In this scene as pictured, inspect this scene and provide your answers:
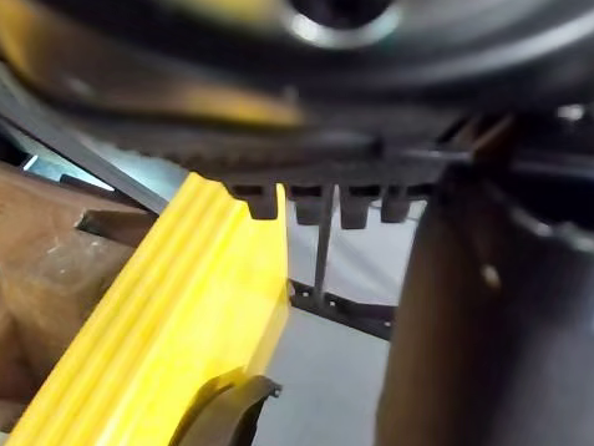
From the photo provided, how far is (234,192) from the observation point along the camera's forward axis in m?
0.096

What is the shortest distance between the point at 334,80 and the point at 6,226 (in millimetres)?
557

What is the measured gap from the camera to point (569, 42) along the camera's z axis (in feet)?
0.138

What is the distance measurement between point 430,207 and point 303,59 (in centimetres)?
3.1

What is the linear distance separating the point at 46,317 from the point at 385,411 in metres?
0.455

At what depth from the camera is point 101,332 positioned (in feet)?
0.747

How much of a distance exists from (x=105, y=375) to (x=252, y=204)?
6.68 inches

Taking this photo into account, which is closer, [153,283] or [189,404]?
[153,283]

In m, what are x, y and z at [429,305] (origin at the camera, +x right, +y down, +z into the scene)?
(0.021, 0.013, 0.055)

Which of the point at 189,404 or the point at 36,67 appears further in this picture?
the point at 189,404

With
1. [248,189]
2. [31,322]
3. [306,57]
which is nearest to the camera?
[306,57]

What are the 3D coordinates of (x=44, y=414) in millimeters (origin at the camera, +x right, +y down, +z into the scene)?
(-136, 103, 205)

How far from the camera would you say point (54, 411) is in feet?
0.675

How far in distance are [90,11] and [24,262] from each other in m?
0.499

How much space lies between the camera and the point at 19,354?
1.450ft

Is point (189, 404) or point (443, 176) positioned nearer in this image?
point (443, 176)

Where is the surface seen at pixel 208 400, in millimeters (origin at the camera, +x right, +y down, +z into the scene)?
(-88, 177, 365)

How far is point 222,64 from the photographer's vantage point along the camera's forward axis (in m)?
0.048

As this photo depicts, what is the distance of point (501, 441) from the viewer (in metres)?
0.044

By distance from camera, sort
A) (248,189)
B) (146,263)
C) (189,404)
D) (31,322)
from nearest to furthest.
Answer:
(248,189)
(146,263)
(189,404)
(31,322)

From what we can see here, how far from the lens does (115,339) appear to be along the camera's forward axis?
8.89 inches

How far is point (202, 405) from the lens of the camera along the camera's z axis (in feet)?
1.151

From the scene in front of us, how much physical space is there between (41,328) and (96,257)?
0.094 meters
